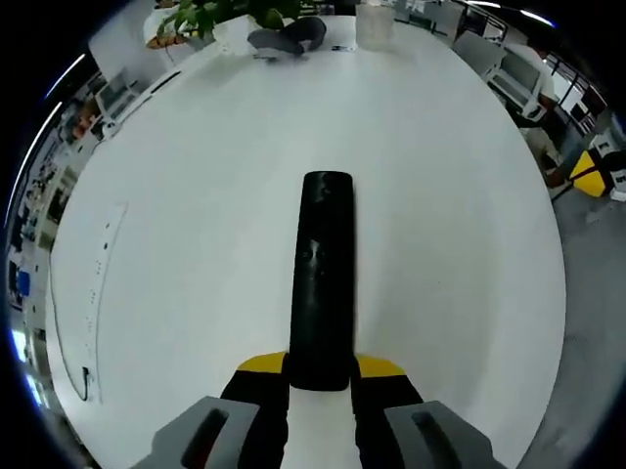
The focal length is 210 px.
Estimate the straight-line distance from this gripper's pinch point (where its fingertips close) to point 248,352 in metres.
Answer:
0.054

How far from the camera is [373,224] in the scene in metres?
0.150

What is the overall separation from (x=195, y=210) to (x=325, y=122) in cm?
15.7

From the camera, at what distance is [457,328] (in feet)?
0.403

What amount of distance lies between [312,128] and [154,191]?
7.76 inches

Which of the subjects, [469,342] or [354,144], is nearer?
[469,342]

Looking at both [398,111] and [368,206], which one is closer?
[368,206]

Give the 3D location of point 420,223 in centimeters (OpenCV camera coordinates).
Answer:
(7.5, -2.2, 14.9)

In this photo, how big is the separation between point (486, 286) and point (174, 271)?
0.265m

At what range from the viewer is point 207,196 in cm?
16.5

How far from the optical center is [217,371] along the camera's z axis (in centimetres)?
12.0

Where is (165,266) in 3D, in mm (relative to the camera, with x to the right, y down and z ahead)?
(-143, 13, 147)

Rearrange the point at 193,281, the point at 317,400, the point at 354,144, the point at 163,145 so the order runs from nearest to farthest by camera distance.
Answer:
1. the point at 317,400
2. the point at 193,281
3. the point at 354,144
4. the point at 163,145

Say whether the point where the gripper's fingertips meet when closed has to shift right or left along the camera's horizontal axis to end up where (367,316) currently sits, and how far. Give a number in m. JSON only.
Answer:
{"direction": "right", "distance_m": 0.031}

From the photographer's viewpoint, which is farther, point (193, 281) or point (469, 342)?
point (193, 281)

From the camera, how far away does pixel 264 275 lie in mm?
142

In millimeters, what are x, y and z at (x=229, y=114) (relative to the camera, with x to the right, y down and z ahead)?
(-124, -179, 205)

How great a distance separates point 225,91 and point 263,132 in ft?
0.565

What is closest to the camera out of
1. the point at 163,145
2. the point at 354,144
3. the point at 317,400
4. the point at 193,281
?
the point at 317,400

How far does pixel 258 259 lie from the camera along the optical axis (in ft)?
0.476

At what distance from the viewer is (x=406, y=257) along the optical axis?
0.141m

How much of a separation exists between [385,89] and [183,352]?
1.231 feet

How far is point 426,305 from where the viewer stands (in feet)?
0.427

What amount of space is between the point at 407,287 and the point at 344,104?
8.34 inches

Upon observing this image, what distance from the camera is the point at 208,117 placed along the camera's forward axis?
0.686ft

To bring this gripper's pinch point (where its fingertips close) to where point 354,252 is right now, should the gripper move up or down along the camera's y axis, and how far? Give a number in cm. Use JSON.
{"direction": "up", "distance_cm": 5.0}

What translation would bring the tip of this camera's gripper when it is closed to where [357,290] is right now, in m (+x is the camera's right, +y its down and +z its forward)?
(0.025, -0.024, 0.012)
